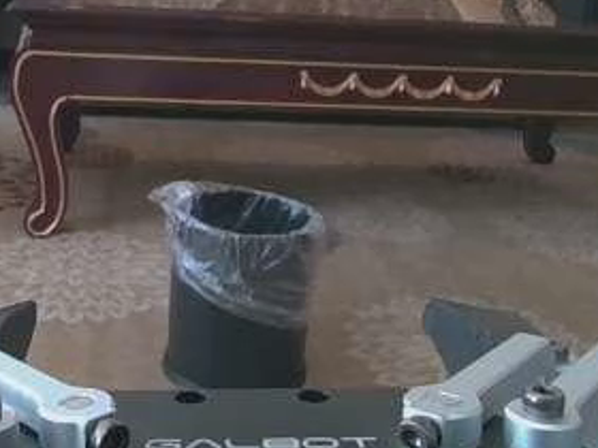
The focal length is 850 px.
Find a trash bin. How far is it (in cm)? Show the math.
Pixel: (240, 242)
Edges: (169, 284), (310, 284)
Apparent span = 310 - 169 = 141 px
Real span: about 20.7 cm
Distance = focal length * real span / apparent span = 850 * 20.7 / 141 = 124.8 cm
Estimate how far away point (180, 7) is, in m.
1.757
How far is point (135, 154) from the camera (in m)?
2.532
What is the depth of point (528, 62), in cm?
185.9
